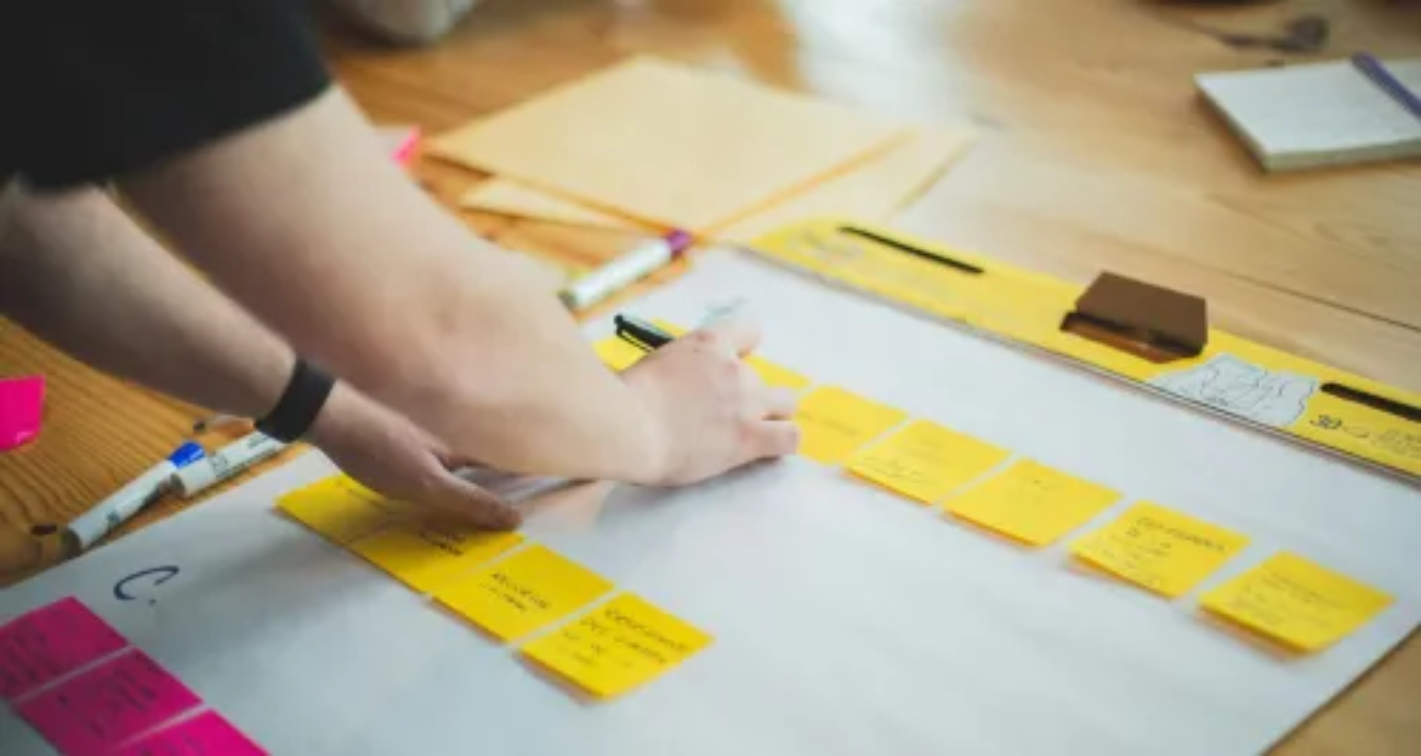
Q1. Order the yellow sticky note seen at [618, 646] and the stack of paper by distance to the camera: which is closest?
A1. The yellow sticky note.

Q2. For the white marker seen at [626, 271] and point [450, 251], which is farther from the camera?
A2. The white marker seen at [626, 271].

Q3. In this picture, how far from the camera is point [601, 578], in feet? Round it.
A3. 5 feet.

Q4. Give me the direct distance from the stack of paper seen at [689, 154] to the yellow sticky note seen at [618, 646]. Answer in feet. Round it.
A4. 2 feet.

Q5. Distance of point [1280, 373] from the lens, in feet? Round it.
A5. 5 feet.

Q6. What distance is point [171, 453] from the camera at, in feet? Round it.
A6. 5 feet.

